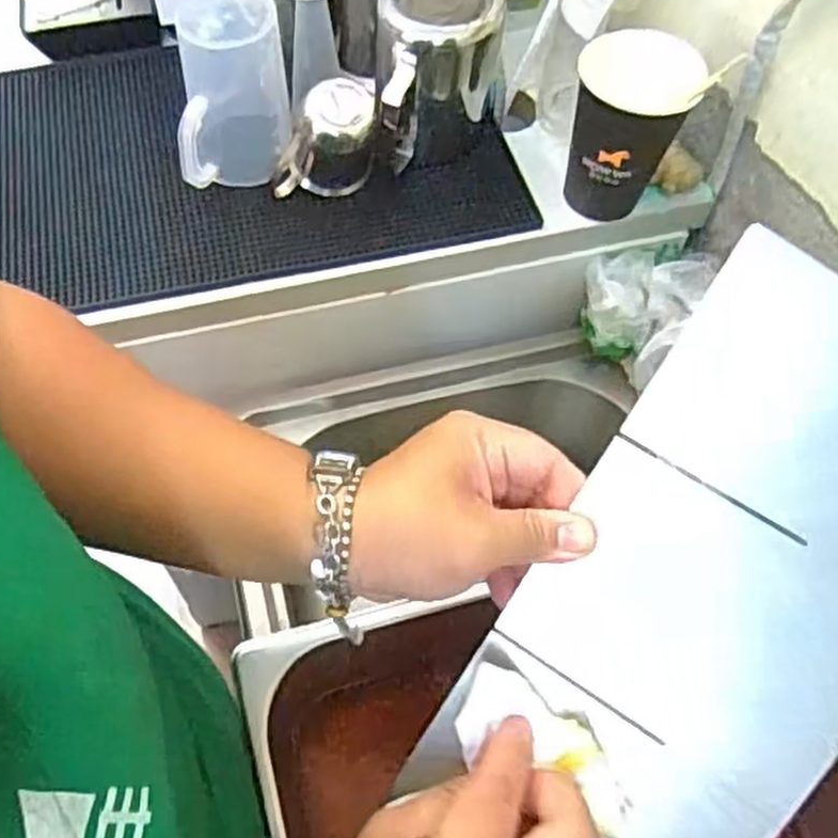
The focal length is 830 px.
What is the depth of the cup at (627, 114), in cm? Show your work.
Opposite edges: (676, 36), (572, 209)
Real span ≈ 15.1 cm
Span in pixels = sqrt((676 - 572)^2 + (209 - 36)^2) = 202 px
Depth = focal length * real span / span in pixels = 830 * 15.1 / 202 = 62.0 cm
